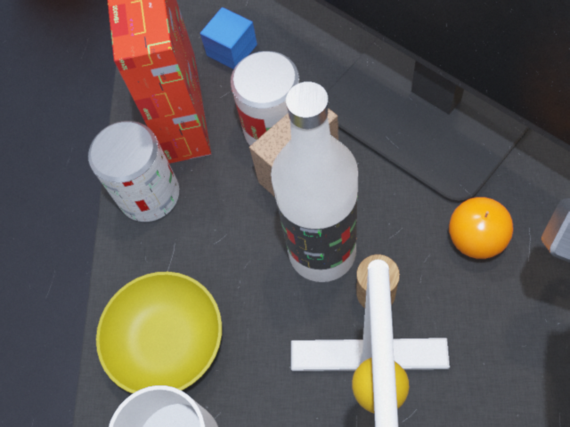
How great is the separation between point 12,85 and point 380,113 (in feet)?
4.68

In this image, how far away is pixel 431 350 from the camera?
705 millimetres

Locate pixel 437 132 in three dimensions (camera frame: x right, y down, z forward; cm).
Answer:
(18.0, -9.5, 81.1)

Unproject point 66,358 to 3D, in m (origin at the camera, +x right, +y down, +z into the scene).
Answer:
(-0.505, 0.334, 1.593)

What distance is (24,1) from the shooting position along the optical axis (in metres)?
2.06

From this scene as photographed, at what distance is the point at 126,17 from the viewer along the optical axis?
67.1 centimetres

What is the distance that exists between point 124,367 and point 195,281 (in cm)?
11.6

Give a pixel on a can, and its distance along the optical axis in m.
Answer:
(134,170), 0.710 m

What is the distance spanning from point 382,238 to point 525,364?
0.20 m

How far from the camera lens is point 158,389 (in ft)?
2.09

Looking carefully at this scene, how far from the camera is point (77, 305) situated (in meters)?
1.64

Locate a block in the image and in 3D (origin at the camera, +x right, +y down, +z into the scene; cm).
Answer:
(229, 38), at (-6.8, -21.5, 84.8)

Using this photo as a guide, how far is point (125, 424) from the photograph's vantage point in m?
0.66

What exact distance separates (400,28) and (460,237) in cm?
23.2

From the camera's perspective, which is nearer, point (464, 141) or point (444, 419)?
point (444, 419)

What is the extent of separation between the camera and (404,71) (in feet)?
2.79

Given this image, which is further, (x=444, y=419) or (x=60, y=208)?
(x=60, y=208)

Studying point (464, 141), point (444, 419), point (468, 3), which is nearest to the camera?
point (468, 3)

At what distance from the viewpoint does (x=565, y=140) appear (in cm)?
69.2
